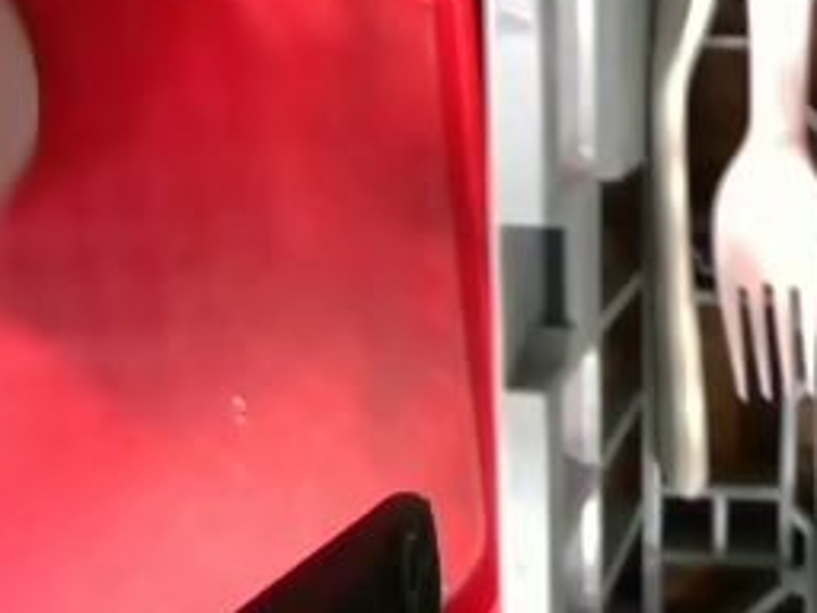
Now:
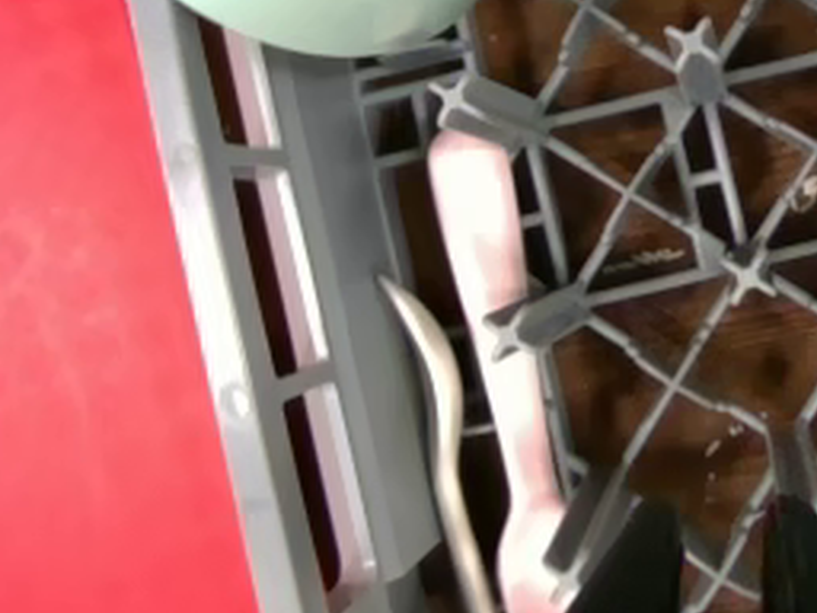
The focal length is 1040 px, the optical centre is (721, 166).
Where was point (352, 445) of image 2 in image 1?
[597, 8]
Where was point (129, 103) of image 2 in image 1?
out of view
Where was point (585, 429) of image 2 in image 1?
out of view
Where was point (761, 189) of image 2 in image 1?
out of view
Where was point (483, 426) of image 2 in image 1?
[733, 39]
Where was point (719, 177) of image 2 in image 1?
out of view
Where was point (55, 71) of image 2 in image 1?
out of view
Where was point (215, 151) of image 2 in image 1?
out of view
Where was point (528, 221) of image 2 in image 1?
out of view
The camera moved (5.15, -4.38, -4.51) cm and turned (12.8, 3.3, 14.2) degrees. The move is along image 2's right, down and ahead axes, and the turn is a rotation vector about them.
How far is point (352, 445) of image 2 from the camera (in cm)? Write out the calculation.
Same point in image 1: (597, 8)
Lens distortion: small
With the camera's turn undone = (597, 8) rotated by (-12.8, -3.3, -14.2) degrees = (531, 282)
Shift in x = 531 - 352 = 179 px
Pixels from centre = 531 - 721 = -190 px
Depth = (focal length * move right - pixels from centre * move ahead) / shift = (1040 * 5.15 - (-190) * (-4.51)) / 179 = (5356 - 856.9) / 179 = 4499.1 / 179 = 25.1 cm
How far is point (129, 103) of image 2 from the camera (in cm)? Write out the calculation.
Same point in image 1: out of view, so can't triangulate
Estimated depth: about 31.2 cm
